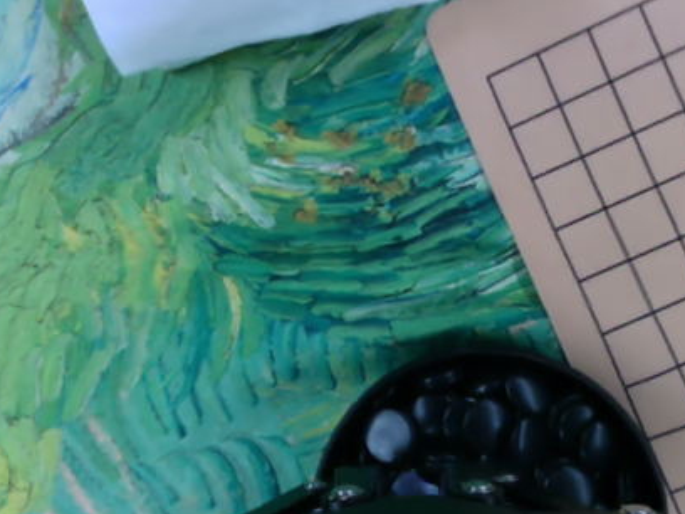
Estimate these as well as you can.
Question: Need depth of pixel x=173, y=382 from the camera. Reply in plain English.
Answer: Judging by eye, pixel x=173, y=382 is 0.343 m from the camera.

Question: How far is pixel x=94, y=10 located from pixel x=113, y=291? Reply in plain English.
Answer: The Euclidean distance from pixel x=94, y=10 to pixel x=113, y=291 measures 0.119 m.

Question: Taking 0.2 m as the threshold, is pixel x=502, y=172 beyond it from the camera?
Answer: yes

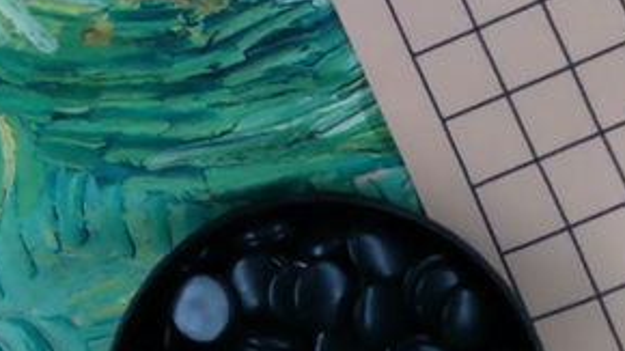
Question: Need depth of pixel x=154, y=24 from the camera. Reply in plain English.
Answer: Judging by eye, pixel x=154, y=24 is 0.330 m from the camera.

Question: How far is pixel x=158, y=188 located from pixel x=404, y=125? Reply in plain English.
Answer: The Euclidean distance from pixel x=158, y=188 to pixel x=404, y=125 measures 0.085 m.

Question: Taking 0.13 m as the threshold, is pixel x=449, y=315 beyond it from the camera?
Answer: yes

